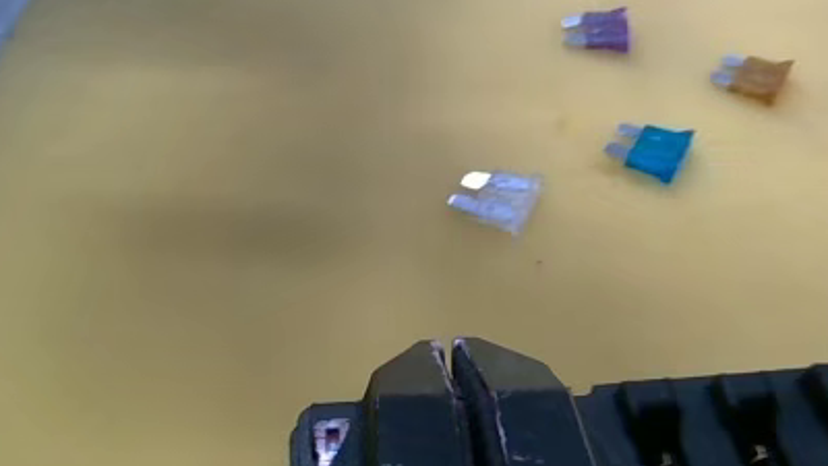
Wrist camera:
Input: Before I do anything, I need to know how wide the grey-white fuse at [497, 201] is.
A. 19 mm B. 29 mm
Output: A
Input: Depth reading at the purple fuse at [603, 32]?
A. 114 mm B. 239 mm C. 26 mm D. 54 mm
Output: B
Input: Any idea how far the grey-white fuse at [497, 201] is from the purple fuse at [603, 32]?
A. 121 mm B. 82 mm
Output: B
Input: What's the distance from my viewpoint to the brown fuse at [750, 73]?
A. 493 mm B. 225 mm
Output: B
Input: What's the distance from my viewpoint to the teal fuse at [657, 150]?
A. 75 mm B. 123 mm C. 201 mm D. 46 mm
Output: C
